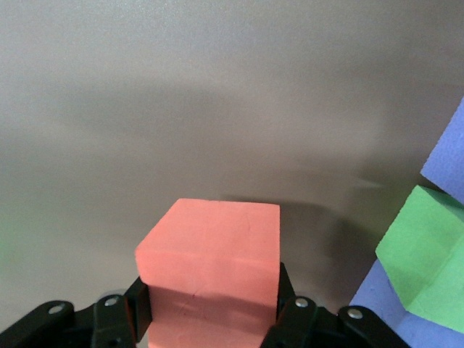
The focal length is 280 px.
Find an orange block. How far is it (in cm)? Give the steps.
Position in the image: (208, 259)
Edge pixels: (139, 273), (278, 273)
Apparent span = 278 - 139 = 139 px
Real span ≈ 6.2 cm
Distance = focal length · real span / apparent span = 280 · 6.2 / 139 = 12.5 cm
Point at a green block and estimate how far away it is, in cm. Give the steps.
Position in the image: (419, 251)
Edge pixels: (419, 186), (419, 315)
Apparent span = 315 - 186 = 129 px
Real span ≈ 8.0 cm
Distance = focal length · real span / apparent span = 280 · 8.0 / 129 = 17.4 cm
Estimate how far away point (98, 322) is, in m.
0.10
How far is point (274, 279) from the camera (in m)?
0.12
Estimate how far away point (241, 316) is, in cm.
12.6
